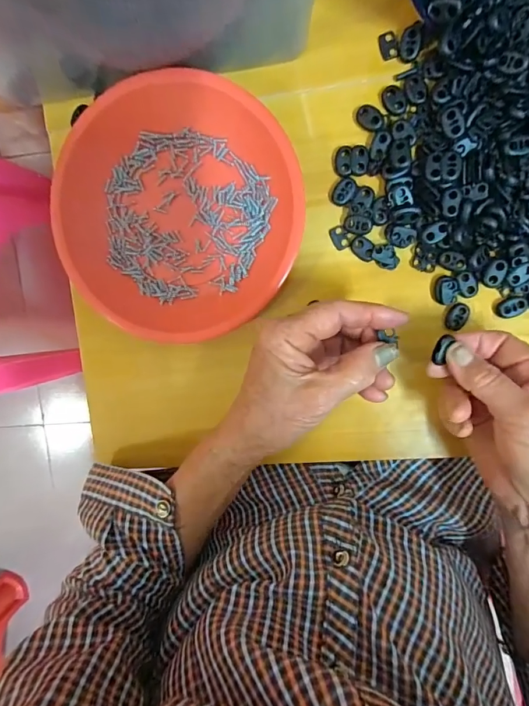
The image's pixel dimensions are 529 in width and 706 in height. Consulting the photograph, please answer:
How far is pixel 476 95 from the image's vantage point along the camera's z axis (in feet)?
0.896

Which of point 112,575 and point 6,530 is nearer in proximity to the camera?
point 112,575

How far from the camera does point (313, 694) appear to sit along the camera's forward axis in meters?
0.184

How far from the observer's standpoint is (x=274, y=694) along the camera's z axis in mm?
197

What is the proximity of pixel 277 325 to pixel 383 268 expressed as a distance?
0.120m

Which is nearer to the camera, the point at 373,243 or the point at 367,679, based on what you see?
the point at 367,679

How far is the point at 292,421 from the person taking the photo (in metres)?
0.239

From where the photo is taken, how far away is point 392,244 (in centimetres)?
29.9

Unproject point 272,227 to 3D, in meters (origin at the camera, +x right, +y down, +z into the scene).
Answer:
(0.007, -0.098, 0.305)

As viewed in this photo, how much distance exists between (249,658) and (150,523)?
0.119 meters

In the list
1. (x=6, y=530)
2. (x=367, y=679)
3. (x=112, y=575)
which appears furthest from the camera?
(x=6, y=530)

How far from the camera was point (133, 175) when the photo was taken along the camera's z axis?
1.044 feet

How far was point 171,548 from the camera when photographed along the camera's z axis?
0.297 m

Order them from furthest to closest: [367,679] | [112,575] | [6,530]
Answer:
[6,530]
[112,575]
[367,679]

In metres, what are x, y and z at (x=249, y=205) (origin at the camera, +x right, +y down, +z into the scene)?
(-0.012, -0.118, 0.311)

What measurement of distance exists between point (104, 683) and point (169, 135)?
14.76 inches

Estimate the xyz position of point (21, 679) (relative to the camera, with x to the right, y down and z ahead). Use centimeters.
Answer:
(-14.0, 18.7, 22.4)

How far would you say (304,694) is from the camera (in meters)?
0.187

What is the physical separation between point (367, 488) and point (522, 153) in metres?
0.276

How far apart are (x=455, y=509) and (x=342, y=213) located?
266 millimetres

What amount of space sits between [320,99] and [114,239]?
200 millimetres

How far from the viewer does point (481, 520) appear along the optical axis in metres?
0.333
